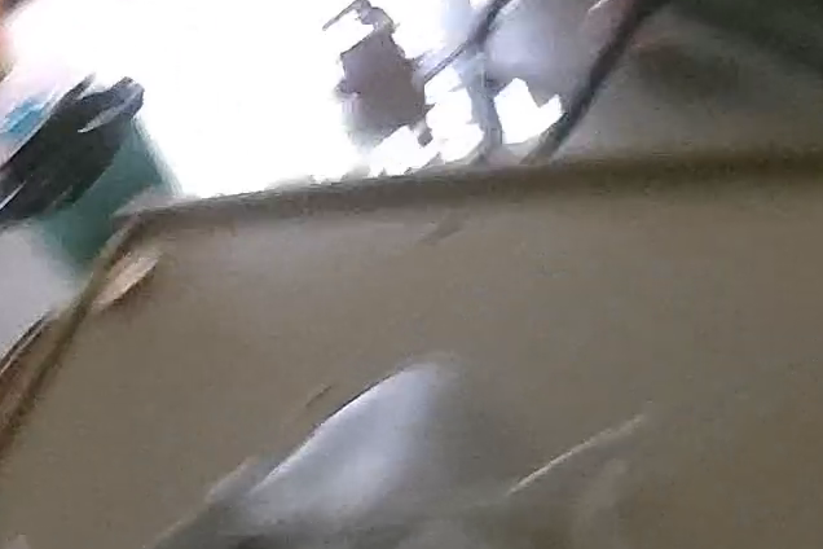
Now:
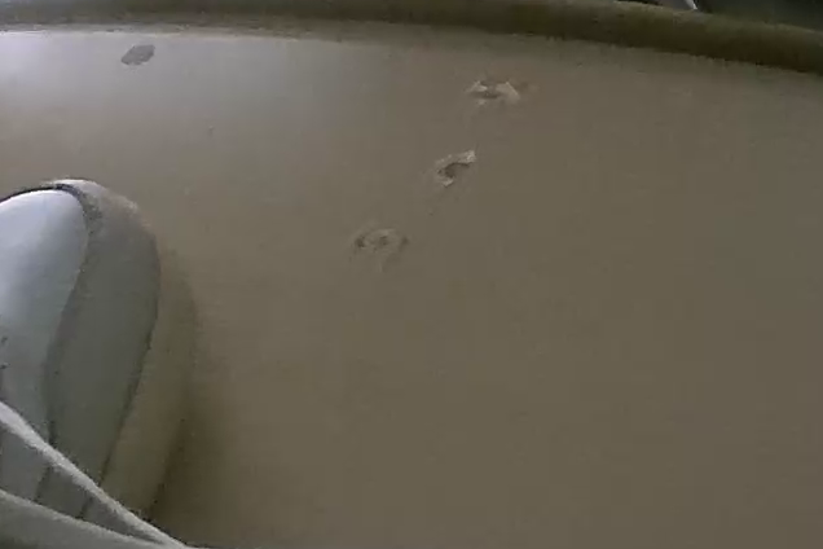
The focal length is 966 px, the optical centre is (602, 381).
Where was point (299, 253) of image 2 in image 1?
[599, 389]
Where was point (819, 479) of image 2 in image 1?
out of view
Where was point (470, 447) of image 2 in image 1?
[750, 525]
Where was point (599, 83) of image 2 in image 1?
[815, 211]
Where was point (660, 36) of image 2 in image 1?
out of view
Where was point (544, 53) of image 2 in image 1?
[767, 191]
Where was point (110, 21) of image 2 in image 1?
[397, 205]
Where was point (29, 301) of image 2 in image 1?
[406, 457]
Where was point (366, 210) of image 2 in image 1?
[646, 348]
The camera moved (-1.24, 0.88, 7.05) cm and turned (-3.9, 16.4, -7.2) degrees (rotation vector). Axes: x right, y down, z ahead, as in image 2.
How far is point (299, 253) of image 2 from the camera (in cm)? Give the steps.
Same point in image 1: (599, 389)
Lens distortion: too large to triangulate
Estimated depth: about 25.1 cm
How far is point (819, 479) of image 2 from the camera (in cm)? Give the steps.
Same point in image 1: out of view, so can't triangulate
Estimated depth: about 22.0 cm
